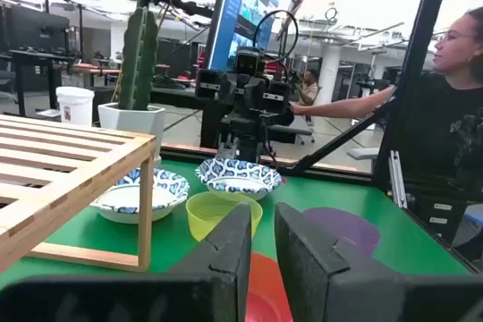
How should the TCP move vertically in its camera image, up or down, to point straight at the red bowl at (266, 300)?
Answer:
Down.
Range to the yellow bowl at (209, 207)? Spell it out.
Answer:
Fifty centimetres.
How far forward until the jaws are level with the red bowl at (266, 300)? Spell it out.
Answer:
Sixteen centimetres.
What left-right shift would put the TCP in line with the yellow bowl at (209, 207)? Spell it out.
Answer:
Six centimetres to the left.
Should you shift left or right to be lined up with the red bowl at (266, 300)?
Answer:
Right.
